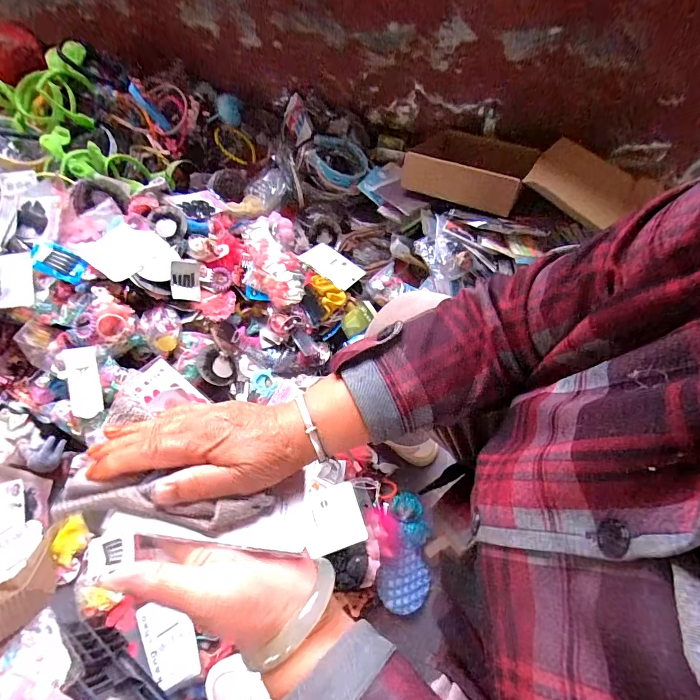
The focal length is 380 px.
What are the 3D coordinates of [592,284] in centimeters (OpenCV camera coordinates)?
(15.4, -4.2, 24.4)

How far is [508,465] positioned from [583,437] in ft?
0.196

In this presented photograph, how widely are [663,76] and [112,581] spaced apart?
57.94 inches

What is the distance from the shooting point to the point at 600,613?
0.181 meters

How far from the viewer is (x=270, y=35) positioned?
115.1cm

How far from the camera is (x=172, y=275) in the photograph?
0.824 meters

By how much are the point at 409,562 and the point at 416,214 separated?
76.0 cm

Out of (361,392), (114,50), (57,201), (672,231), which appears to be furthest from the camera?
(114,50)

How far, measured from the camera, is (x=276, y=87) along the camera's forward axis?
129.9 centimetres

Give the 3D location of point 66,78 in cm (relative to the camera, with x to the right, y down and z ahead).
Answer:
(-68.1, -65.3, 92.4)

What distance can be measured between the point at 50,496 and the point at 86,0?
1.448 m

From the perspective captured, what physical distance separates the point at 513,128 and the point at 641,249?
1.186 meters

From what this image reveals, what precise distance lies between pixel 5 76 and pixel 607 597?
6.482ft

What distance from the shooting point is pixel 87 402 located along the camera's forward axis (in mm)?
738

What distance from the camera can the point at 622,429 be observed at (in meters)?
0.182

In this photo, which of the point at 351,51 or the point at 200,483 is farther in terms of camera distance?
the point at 351,51

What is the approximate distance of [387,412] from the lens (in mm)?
308

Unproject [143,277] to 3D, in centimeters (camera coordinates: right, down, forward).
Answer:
(-43.0, -15.1, 79.9)

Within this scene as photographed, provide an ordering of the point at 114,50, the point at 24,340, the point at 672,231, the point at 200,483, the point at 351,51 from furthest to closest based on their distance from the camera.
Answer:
the point at 114,50 > the point at 351,51 > the point at 24,340 > the point at 200,483 > the point at 672,231

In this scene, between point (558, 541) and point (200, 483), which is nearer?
point (558, 541)

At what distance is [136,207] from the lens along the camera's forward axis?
878 mm

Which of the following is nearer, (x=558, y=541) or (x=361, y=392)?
(x=558, y=541)

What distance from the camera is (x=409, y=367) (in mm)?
313
